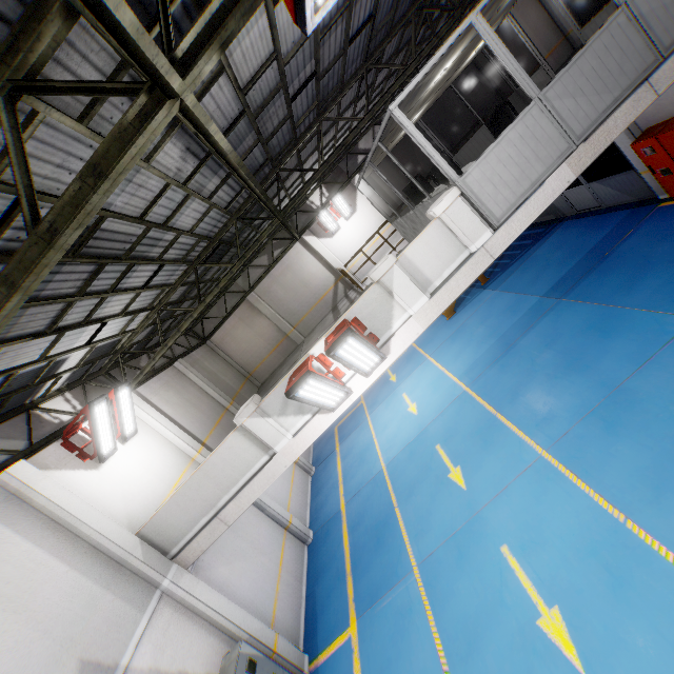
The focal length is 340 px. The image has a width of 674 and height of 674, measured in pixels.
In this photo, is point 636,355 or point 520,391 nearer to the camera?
point 636,355

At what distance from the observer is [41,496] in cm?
673

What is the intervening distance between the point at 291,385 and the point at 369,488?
289 inches

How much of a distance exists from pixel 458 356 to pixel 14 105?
12950 millimetres

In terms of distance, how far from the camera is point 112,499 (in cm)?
797

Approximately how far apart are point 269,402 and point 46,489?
4835 mm

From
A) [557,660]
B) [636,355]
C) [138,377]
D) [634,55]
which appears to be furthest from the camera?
[138,377]

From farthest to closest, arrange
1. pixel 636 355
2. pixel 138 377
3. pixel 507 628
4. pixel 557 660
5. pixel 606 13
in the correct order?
pixel 138 377, pixel 606 13, pixel 636 355, pixel 507 628, pixel 557 660

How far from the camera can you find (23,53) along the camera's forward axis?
8.79 ft

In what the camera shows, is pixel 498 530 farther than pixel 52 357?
No

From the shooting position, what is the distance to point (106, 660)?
5758mm

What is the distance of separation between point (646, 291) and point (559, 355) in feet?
7.93

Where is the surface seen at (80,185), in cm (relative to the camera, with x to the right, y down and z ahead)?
(-223, -131, 293)

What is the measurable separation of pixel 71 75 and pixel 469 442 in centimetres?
1023

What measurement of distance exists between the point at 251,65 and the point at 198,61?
138 inches

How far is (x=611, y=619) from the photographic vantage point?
4668 millimetres

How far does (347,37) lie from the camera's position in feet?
24.1

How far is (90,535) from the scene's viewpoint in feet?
22.6

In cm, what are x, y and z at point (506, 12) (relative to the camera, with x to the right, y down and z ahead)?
(442, -850, 881)

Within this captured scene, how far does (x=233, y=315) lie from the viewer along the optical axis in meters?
18.4

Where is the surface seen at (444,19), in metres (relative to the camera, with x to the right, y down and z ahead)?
(4.30, -12.65, 13.42)

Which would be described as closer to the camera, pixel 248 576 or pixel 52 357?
pixel 52 357

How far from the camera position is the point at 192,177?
21.2 feet
